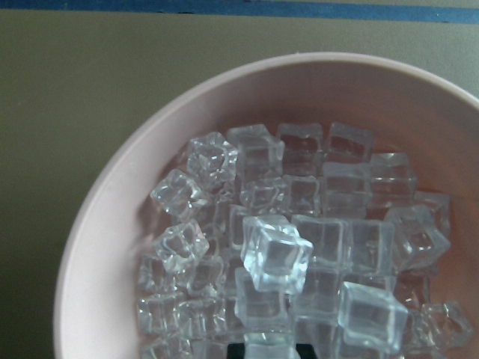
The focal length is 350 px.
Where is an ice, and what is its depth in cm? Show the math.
Location: (212, 155)
Edge pixels: (209, 191), (214, 133)
Apparent size = sqrt((214 - 209)^2 + (191 - 133)^2) = 58 px
True size ≈ 2.9 cm
Depth = focal length * true size / apparent size = 350 * 2.9 / 58 = 17.5 cm
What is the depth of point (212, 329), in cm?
17.2
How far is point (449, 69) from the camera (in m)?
0.23
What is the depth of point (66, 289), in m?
0.13
